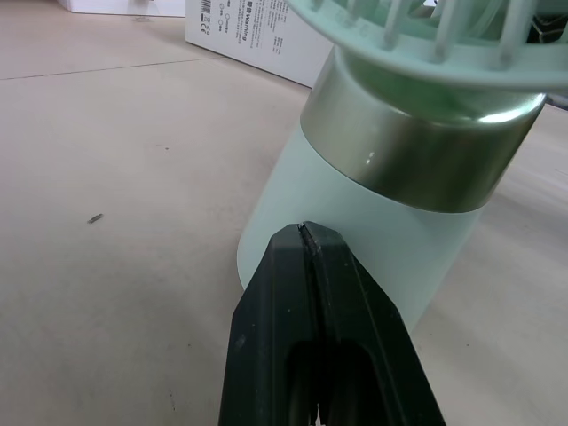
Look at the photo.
**I'd like the distance from the camera to the surface at <157, 341>. [centimeters] Answer in JSON.**
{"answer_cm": 10.8}

**I want to know how far the surface at <313, 125> is from the camera. [centimeters] Answer in JSON.**
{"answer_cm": 10.2}

**What depth does the camera see the surface at <355, 156> at in centimeters? Answer in JSON.**
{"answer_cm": 9.2}

**Tell me how far into the scene the surface at <400, 146> sits, measured from the camera. [centimeters] Answer in JSON.**
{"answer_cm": 8.5}

**does the surface at <115, 53> sit further than 60cm away from the lens
Answer in JSON.**
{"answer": false}

**Depth of the surface at <173, 59> from the viewer in centimeters? Answer in JSON.**
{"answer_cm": 32.9}

**What is the depth value of the surface at <122, 350> in centimeters? Answer in JSON.**
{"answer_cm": 10.3}

**Tell me the distance between the surface at <355, 156> and the surface at <122, 350>. [centimeters] Answer in JSON.**
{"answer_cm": 8.8}

